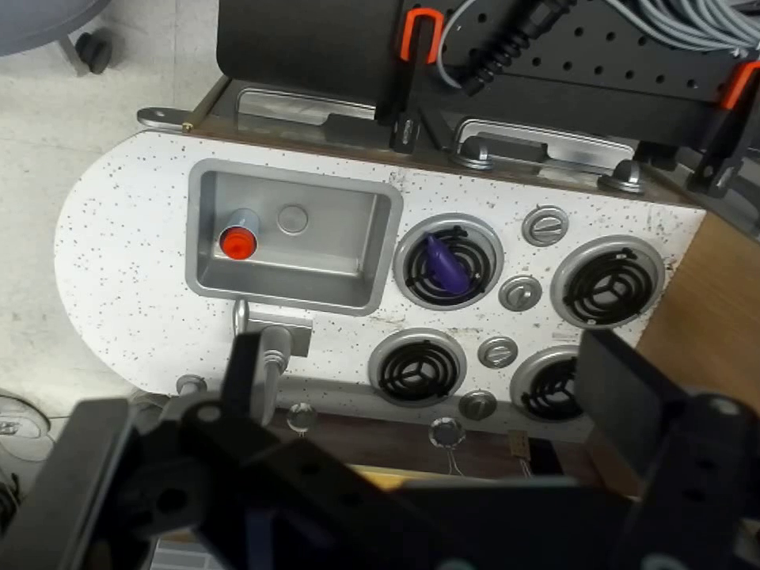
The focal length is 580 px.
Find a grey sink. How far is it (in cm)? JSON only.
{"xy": [296, 301], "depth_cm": 75.4}
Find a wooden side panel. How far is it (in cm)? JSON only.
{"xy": [731, 292], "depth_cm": 63.3}
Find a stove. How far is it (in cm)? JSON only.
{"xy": [478, 324], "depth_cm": 77.5}
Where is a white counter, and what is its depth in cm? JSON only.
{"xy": [121, 253], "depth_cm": 73.3}
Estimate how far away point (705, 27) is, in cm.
44.4
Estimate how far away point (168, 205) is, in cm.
69.5
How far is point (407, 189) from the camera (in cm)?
68.1
